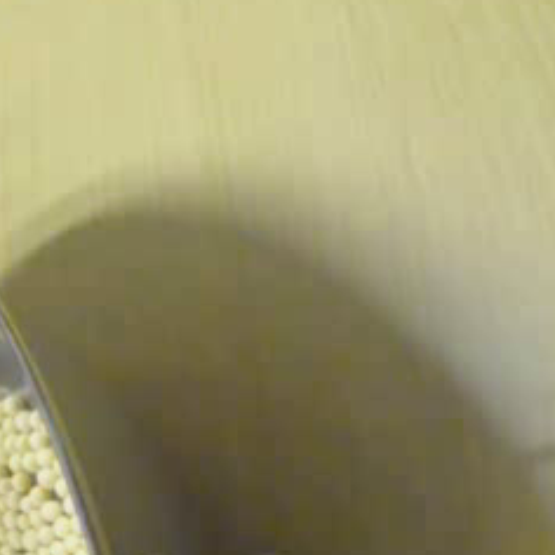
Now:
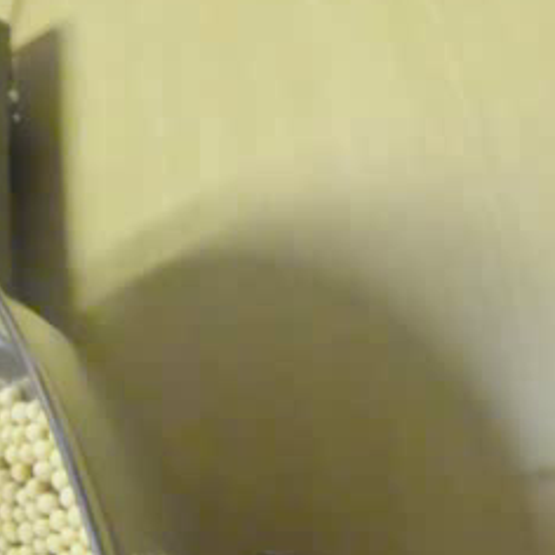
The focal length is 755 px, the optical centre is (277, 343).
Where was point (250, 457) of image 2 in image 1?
out of view
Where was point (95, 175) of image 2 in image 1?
out of view
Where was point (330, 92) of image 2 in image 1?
out of view
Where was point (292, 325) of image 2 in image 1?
out of view
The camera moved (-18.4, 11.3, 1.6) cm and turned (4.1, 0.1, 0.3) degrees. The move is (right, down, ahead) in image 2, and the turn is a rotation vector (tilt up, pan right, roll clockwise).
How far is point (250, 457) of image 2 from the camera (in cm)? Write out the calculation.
In image 1: out of view, so can't triangulate
Depth by eye ≈ 30.4 cm
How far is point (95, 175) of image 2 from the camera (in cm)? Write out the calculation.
In image 1: out of view, so can't triangulate
Depth by eye ≈ 37.7 cm
